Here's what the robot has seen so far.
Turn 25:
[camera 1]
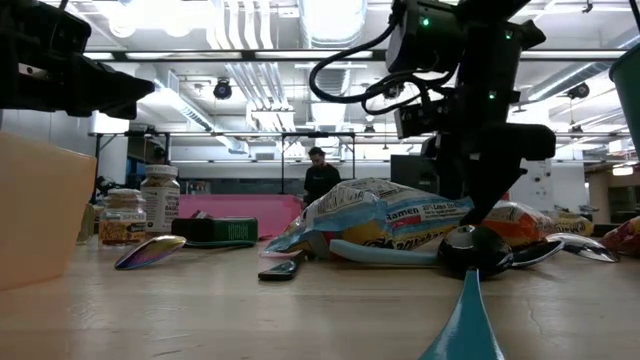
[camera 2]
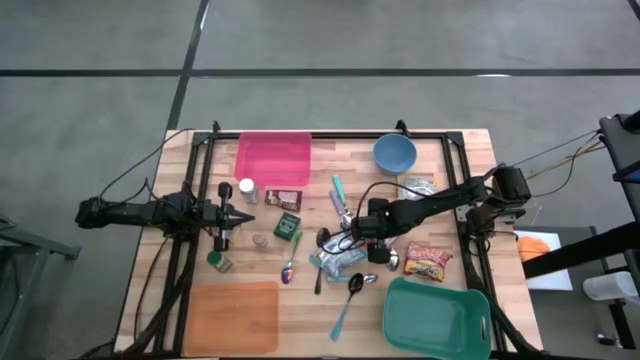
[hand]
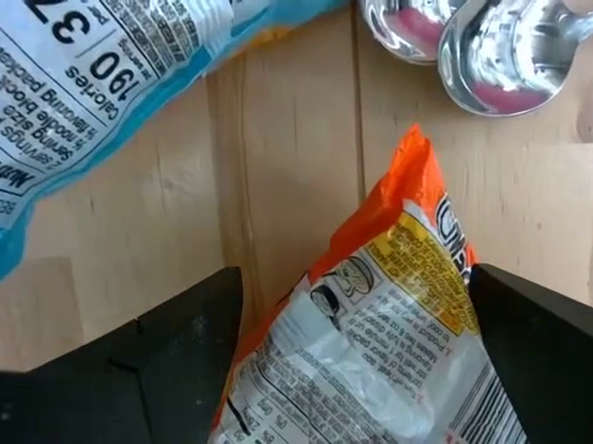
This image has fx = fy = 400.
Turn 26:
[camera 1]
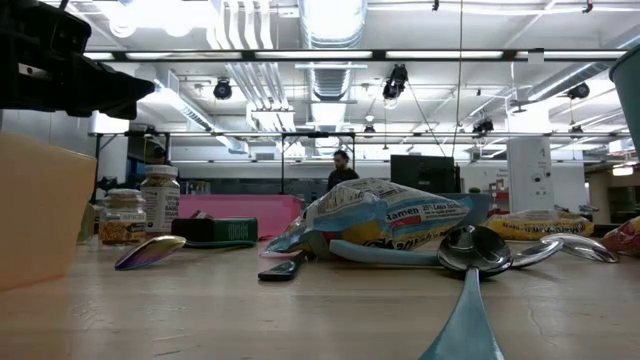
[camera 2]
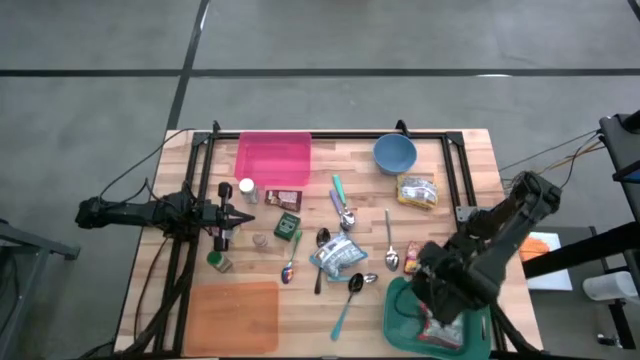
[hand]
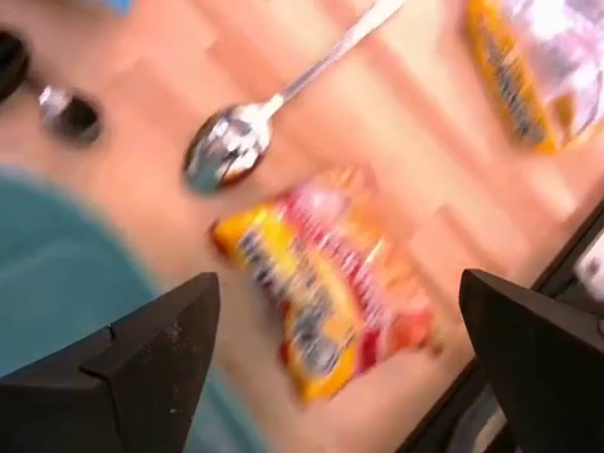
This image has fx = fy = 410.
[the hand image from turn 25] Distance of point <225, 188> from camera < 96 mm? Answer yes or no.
no
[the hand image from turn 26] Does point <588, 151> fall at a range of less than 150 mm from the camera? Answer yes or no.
no
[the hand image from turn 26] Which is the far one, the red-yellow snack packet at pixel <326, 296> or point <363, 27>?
point <363, 27>
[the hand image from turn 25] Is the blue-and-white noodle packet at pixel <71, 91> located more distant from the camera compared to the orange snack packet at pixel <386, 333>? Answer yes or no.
no
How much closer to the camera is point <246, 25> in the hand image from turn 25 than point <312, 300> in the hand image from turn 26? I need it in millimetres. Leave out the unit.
133
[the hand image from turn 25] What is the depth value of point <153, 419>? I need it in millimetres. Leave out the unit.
65
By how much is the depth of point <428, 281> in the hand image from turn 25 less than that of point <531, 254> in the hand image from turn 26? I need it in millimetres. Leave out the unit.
217
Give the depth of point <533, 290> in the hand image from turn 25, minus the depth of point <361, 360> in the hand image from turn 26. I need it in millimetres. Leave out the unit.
-138
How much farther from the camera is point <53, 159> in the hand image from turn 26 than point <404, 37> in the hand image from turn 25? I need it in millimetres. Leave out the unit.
137
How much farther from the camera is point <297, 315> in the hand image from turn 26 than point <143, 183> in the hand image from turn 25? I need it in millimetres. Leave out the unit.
96
